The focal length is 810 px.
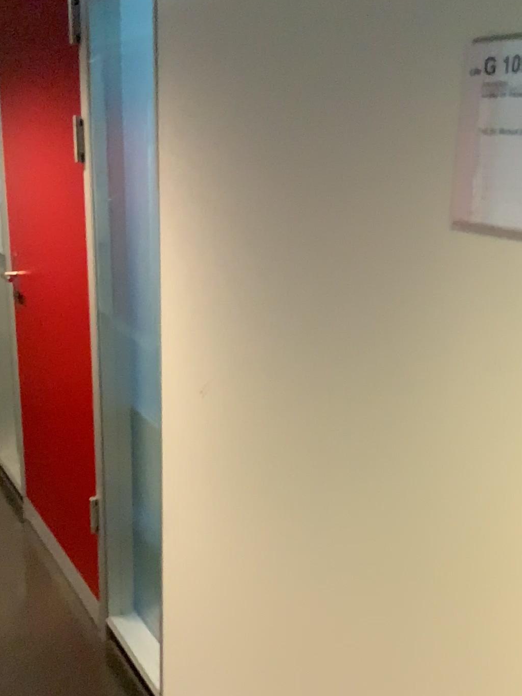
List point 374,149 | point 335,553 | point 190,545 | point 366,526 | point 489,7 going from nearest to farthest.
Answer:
1. point 489,7
2. point 374,149
3. point 366,526
4. point 335,553
5. point 190,545

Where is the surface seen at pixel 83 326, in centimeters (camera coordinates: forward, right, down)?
(250, -54, -6)

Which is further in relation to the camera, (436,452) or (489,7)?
(436,452)

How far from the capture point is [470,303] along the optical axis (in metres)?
1.03

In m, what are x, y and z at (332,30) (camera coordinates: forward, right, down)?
(1.23, 0.11, -0.47)

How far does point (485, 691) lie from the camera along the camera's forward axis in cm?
106

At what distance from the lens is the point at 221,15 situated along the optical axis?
5.07ft

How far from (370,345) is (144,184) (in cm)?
121

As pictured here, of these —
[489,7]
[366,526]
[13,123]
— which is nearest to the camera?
[489,7]

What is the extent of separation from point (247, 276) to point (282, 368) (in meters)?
0.20

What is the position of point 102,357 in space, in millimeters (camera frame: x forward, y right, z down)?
(2465, -479, 29)

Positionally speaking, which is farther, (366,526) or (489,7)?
(366,526)

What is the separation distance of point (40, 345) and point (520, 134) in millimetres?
2162

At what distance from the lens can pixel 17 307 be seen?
3254mm

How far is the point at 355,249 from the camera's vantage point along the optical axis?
1231 mm

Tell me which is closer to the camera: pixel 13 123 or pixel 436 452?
pixel 436 452

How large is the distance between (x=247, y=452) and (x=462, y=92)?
84 cm

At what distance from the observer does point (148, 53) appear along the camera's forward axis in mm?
2104

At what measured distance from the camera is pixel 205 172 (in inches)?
65.4

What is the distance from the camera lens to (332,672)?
1.41 meters

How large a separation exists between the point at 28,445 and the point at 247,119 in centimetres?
194

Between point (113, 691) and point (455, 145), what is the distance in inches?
77.7

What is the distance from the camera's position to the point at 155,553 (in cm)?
240
